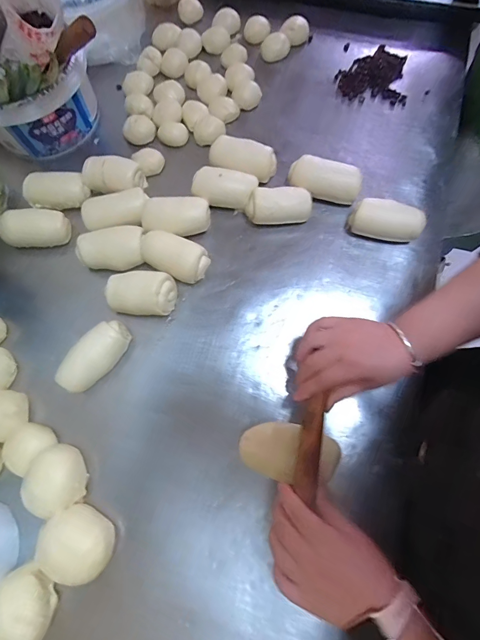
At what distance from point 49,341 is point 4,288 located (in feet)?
0.381

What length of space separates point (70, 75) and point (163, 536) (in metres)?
0.648

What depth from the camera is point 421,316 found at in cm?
37.0

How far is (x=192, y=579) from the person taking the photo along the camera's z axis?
398 millimetres

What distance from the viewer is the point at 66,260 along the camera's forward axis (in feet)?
1.757

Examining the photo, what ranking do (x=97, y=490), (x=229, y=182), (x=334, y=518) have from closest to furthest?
(x=334, y=518)
(x=97, y=490)
(x=229, y=182)

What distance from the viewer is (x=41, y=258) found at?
1.763 ft

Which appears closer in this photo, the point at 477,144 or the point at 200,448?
the point at 200,448

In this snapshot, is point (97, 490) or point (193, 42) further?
point (193, 42)

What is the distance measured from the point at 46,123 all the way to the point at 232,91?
310mm

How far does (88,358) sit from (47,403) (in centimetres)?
9.7

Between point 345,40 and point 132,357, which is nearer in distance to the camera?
point 132,357

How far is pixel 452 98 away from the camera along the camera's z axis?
1.935 feet

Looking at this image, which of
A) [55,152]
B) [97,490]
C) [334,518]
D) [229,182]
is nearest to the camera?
[334,518]

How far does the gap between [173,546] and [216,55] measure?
782 mm

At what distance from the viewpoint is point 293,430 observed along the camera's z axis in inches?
16.75

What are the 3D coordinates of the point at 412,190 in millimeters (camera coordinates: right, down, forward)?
(267, -200, 535)

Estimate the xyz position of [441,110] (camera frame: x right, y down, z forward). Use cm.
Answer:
(33.9, -35.3, 58.3)

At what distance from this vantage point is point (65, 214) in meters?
0.540

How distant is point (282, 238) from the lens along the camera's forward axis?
0.518 m

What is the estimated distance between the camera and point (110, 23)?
1.912 feet

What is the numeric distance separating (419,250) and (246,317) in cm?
27.3

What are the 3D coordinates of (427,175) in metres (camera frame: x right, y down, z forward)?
(0.292, -0.225, 0.539)
